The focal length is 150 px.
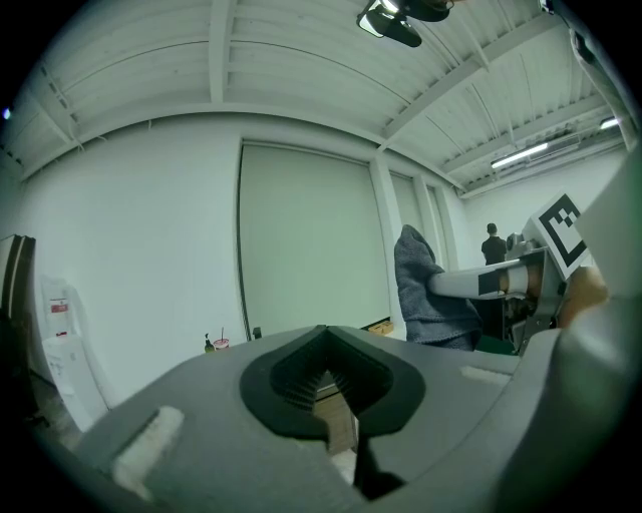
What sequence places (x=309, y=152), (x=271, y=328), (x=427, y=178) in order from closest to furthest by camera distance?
(x=271, y=328), (x=309, y=152), (x=427, y=178)

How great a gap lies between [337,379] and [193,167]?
1408 millimetres

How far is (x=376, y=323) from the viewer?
1502mm

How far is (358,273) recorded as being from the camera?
147.1 centimetres

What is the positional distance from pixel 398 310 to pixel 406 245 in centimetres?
165.7

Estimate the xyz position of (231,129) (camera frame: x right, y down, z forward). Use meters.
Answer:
(-0.778, -1.060, 0.958)

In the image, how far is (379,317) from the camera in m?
1.525

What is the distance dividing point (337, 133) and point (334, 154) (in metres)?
0.237

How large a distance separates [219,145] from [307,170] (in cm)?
82.1

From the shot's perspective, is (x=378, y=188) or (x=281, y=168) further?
(x=378, y=188)

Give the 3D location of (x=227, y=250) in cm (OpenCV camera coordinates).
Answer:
(-62.2, -1.5, 89.5)

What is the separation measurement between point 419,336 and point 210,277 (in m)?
1.078

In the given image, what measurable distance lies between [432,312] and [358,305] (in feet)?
4.608

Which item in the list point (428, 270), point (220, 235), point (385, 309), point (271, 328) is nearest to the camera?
point (428, 270)

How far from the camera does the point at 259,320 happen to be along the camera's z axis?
1.057 metres

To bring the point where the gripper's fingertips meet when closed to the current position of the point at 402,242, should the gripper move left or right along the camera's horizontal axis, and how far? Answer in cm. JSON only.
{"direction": "right", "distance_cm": 9.3}

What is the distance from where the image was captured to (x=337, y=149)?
1484 millimetres

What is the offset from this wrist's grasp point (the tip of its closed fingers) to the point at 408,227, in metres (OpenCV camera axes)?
(0.109, -0.088, 0.076)

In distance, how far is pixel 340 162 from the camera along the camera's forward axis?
156.2cm

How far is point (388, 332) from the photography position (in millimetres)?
1422

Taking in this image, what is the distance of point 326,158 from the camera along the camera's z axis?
58.71 inches

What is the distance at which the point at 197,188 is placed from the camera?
833 mm

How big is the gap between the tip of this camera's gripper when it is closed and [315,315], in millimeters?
1234

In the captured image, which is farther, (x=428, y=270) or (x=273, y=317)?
(x=273, y=317)

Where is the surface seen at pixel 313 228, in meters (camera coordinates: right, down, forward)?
(-0.078, -0.218, 1.332)

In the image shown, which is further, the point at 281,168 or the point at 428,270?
the point at 281,168

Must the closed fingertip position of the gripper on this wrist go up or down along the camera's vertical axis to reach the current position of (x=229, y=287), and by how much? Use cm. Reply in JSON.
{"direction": "down", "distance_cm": 16.5}
